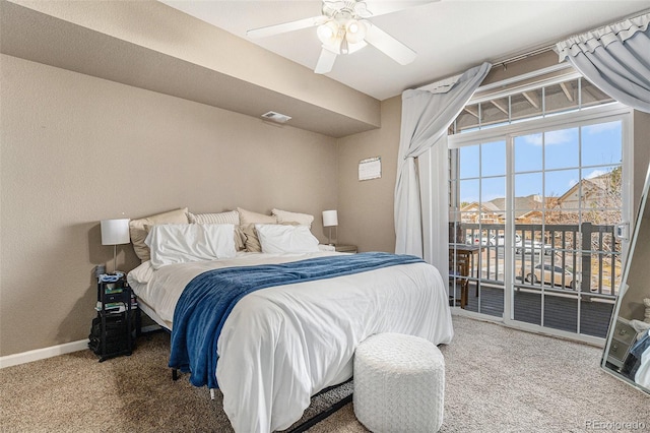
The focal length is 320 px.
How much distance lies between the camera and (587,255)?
283cm

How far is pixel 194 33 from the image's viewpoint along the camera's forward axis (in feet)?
8.29

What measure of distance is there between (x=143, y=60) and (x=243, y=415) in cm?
258

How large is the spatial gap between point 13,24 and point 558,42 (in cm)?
414

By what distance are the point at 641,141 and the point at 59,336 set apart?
16.2ft

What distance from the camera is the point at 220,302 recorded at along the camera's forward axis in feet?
5.13

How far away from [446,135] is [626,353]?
2.46 meters

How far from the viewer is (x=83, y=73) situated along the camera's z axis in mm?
2682

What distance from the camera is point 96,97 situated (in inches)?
109

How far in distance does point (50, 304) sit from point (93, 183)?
1.03m

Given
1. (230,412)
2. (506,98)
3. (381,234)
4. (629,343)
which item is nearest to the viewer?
(230,412)

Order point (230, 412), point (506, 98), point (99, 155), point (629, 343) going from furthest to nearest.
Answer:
point (506, 98) > point (99, 155) > point (629, 343) > point (230, 412)

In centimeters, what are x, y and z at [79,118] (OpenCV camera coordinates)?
(-207, -83, 267)

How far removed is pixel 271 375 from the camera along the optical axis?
1408 mm

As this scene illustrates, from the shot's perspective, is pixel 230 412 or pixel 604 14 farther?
pixel 604 14

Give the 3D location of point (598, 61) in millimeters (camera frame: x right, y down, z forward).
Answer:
(2202, -1246, 2547)

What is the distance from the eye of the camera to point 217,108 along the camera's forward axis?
11.6 feet

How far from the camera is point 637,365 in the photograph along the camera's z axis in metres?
2.10

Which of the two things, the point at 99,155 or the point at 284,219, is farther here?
the point at 284,219

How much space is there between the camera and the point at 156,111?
10.2 ft

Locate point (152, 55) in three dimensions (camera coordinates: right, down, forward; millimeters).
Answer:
(-1304, -1219, 2398)

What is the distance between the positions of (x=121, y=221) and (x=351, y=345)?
2.12 meters

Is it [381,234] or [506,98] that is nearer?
[506,98]
